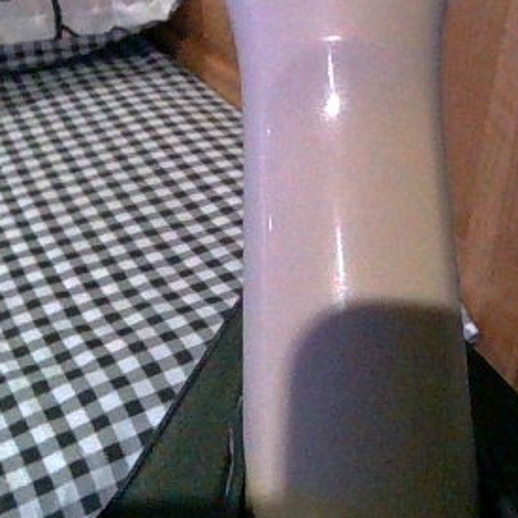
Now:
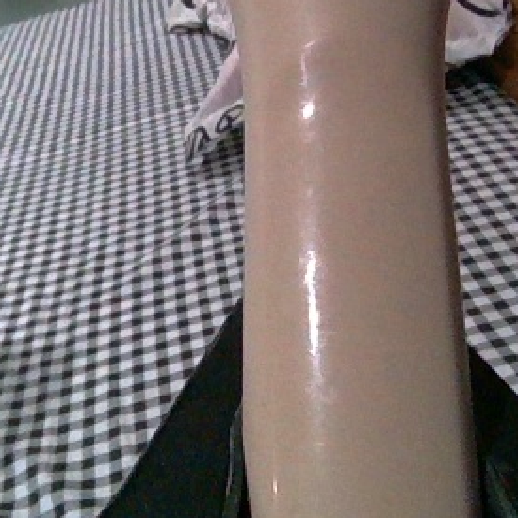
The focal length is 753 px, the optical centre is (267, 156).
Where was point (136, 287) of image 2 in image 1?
out of view
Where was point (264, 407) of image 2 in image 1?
moved
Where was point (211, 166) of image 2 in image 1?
out of view
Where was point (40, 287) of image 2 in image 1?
out of view
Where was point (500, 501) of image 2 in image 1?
on the gripper
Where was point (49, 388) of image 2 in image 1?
out of view
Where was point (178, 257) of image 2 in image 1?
out of view
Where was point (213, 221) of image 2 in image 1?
out of view
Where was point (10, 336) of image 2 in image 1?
out of view
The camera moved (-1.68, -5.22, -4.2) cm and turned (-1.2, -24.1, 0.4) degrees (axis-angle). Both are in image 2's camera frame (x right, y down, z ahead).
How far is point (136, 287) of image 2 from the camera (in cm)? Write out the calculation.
Match in image 1: out of view, so can't triangulate
Depth by eye ≈ 73.9 cm
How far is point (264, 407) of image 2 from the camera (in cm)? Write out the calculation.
Match in image 1: it moved, so can't triangulate
Depth by eye ≈ 7.2 cm
